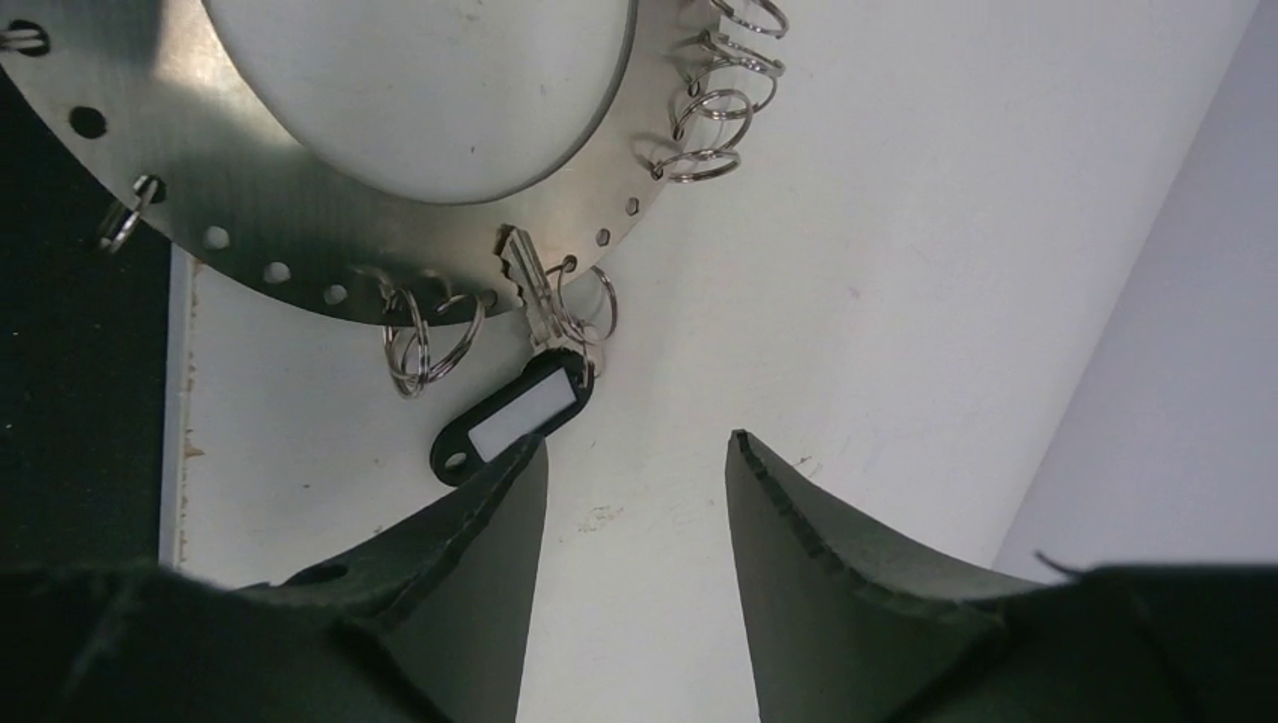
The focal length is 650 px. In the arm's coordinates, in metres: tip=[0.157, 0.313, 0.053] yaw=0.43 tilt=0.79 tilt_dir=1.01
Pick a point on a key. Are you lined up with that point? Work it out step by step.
Key: pixel (534, 405)
Going straight down, the gripper lands at: (546, 384)
Error right in the image ≈ -0.004 m
Error up in the image ≈ -0.006 m
Image right, in the arm's axes = (cos(yaw), sin(yaw)) = (cos(0.43), sin(0.43)) = (0.909, 0.417)
Image up, in the arm's axes = (-sin(yaw), cos(yaw)) = (-0.417, 0.909)
Move = error right * image right + error up * image up = -0.004 * (0.909, 0.417) + (-0.006) * (-0.417, 0.909) = (-0.001, -0.007) m
Goal = tip + move = (0.157, 0.313) + (-0.001, -0.007) = (0.156, 0.306) m
Distance to move = sqrt((-0.001)^2 + (-0.007)^2) = 0.007 m
Lined up (within 0.02 m)? 0.007 < 0.02, so yes
